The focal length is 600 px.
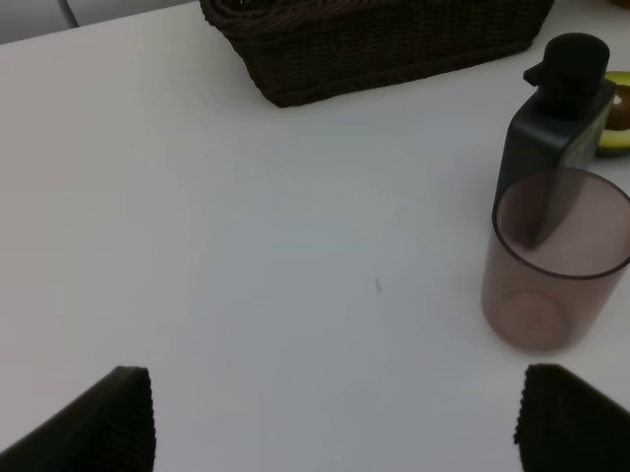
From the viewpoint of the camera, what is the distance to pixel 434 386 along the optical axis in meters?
0.354

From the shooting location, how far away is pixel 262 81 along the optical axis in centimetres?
48.1

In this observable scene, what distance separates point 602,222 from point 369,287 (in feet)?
0.479

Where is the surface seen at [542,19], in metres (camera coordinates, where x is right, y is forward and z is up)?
(0.188, 0.498, 0.176)

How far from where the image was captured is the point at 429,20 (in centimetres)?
46.9

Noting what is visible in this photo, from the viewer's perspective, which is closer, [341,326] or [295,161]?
[341,326]

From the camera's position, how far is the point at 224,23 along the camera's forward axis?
424 mm

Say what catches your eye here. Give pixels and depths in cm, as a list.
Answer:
- bottle (556, 128): 33.9 cm

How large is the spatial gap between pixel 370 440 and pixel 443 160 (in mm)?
220

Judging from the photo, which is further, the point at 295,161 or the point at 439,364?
the point at 295,161

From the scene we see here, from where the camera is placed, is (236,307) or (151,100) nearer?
(236,307)

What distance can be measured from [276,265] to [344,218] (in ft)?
0.202

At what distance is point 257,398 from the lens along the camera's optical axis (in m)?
0.358

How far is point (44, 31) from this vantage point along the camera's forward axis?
2.025 feet

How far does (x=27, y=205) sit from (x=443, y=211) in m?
0.313

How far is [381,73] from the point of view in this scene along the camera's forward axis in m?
0.502

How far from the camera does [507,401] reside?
0.346 meters

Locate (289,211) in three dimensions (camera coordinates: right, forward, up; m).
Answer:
(-0.018, 0.439, 0.015)
